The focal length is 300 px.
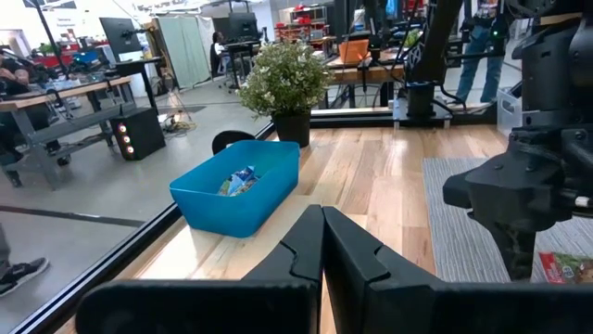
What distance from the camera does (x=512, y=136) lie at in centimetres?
23.7

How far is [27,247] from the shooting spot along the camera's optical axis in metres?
2.003

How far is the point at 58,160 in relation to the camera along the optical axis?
3376mm

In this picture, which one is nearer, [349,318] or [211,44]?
[349,318]

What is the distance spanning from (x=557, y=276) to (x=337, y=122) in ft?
1.908

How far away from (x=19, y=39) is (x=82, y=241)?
3.033 metres

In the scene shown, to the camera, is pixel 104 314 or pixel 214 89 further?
pixel 214 89

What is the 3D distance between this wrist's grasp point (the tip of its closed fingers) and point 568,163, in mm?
200

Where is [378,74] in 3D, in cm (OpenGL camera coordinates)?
(45.9, 54.9, -172.6)

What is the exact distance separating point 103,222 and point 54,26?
2.975 m

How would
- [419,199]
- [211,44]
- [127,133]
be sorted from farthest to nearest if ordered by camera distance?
[211,44] → [127,133] → [419,199]

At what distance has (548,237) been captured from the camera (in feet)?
1.070

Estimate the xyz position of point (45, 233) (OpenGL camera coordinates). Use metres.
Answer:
(-1.826, -0.457, -2.140)

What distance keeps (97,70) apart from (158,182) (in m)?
1.729

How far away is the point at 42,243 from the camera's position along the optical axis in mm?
2018

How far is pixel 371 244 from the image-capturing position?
7.4 cm

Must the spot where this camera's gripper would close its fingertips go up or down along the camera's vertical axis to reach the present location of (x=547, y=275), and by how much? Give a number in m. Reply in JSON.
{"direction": "down", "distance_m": 0.079}

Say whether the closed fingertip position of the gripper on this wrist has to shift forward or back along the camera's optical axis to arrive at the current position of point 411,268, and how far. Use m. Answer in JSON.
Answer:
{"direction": "back", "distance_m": 0.047}

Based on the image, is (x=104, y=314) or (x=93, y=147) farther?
(x=93, y=147)

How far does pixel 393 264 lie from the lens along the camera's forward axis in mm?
64

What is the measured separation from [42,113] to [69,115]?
30.8cm

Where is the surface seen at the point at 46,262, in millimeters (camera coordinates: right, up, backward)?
(-1547, -565, -1820)

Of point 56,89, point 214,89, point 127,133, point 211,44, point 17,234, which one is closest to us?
point 17,234

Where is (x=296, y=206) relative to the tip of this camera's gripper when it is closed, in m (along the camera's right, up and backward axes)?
(-0.014, -0.036, -0.345)

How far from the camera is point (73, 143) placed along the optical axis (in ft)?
11.225

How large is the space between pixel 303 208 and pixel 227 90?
562.6 cm

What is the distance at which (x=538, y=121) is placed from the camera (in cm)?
21.6
